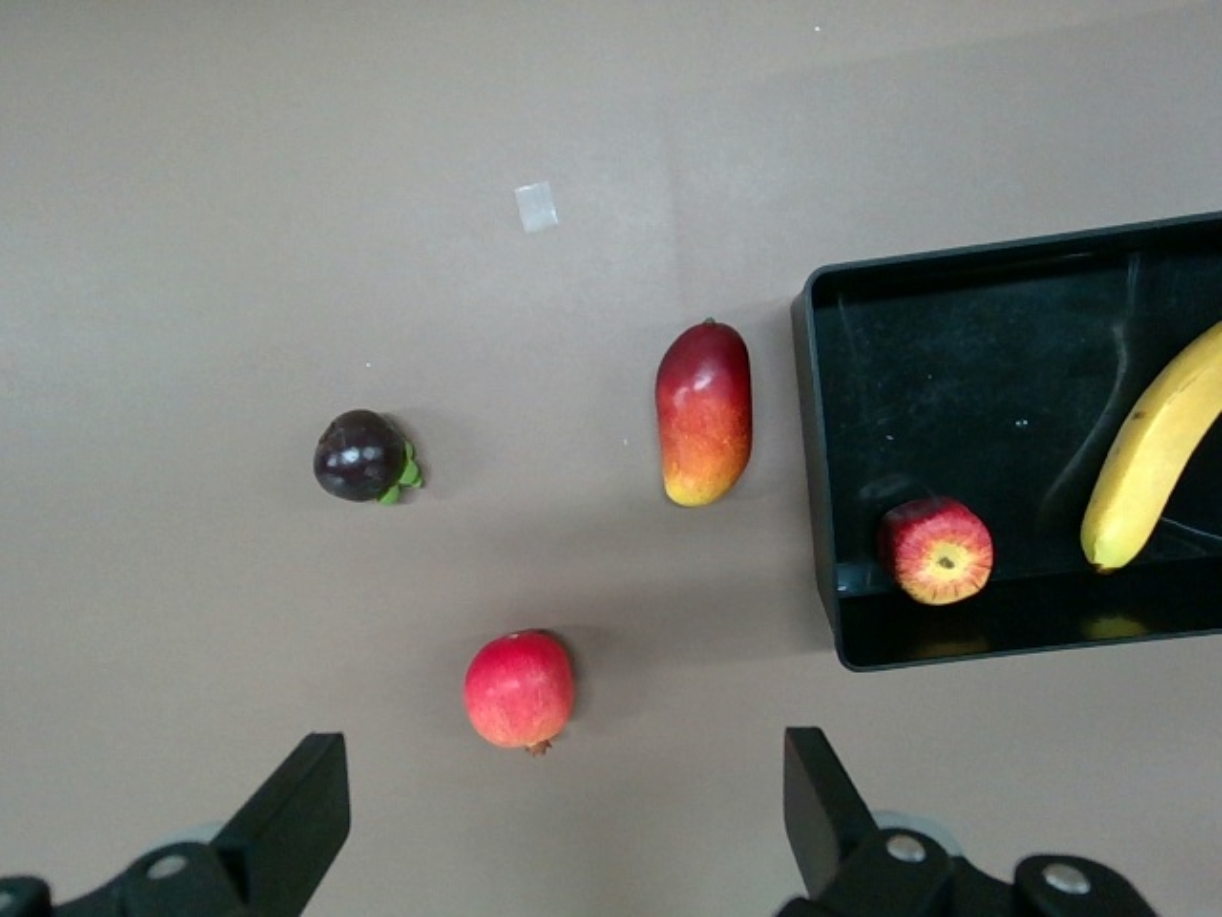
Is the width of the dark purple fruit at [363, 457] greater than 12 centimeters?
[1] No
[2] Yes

[1]

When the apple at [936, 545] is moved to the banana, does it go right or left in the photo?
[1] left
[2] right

[2]

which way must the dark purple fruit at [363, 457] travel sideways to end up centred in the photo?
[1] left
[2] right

[2]

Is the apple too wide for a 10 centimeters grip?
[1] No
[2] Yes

[1]

